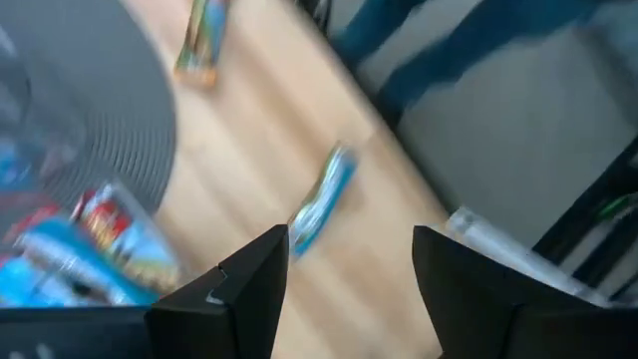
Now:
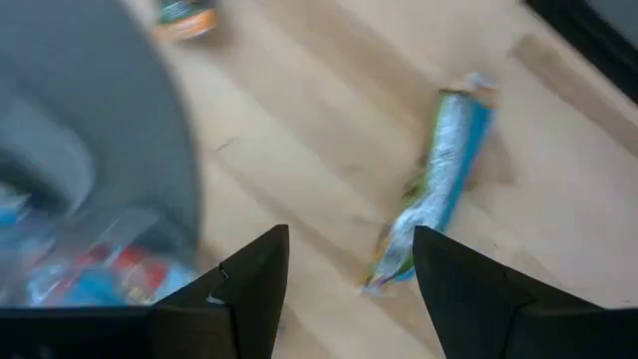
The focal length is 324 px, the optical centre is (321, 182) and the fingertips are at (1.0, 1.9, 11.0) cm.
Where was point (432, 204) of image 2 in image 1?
[317, 209]
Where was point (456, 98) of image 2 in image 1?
[339, 153]
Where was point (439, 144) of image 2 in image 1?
[327, 174]
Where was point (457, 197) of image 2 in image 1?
[332, 206]
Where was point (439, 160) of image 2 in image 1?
[326, 183]
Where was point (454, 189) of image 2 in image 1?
[331, 201]
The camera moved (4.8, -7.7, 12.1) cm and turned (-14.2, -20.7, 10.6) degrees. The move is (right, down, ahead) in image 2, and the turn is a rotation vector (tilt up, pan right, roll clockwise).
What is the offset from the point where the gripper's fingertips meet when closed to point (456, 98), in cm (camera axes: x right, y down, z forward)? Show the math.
Match in image 1: (339, 153)
Lens distortion: small
With the camera's turn undone = (339, 153) rotated by (14.2, 20.7, -10.6) degrees = (454, 46)
Disparity in y = 46 - 98 = -52 px
Pixels from centre = 46 - 182 = -136 px
Depth = (focal length * move down - pixels from centre * move ahead) / disparity = (324 * (-7.7) - (-136) * 12.1) / (-52) = (-2494.8 - (-1645.6)) / (-52) = -849.2 / (-52) = 16.3 cm
Right of the camera = (x - centre x) * depth / focal length = (456 - 321) * 16.3 / 324 = 6.8 cm
Down from the camera = (y - centre y) * depth / focal length = (98 - 182) * 16.3 / 324 = -4.2 cm
From the fingertips = (right, down, depth) - fingertips = (6.8, -4.2, 16.3) - (1.0, 1.9, 11.0) = (5.8, -6.1, 5.3) cm
If I closed now, would that point be between the fingertips? no
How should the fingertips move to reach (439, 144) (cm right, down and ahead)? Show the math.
Match in image 1: (327, 174)
Lens distortion: small
With the camera's turn undone = (327, 174) rotated by (14.2, 20.7, -10.6) degrees = (443, 74)
Disparity in y = 74 - 144 = -70 px
Pixels from centre = 74 - 182 = -108 px
Depth = (focal length * move down - pixels from centre * move ahead) / disparity = (324 * (-7.7) - (-108) * 12.1) / (-70) = (-2494.8 - (-1306.8)) / (-70) = -1188 / (-70) = 17.0 cm
Right of the camera = (x - centre x) * depth / focal length = (439 - 321) * 17.0 / 324 = 6.2 cm
Down from the camera = (y - centre y) * depth / focal length = (144 - 182) * 17.0 / 324 = -2.0 cm
From the fingertips = (right, down, depth) - fingertips = (6.2, -2.0, 17.0) - (1.0, 1.9, 11.0) = (5.2, -3.9, 6.0) cm
If I closed now, would that point be between the fingertips? no
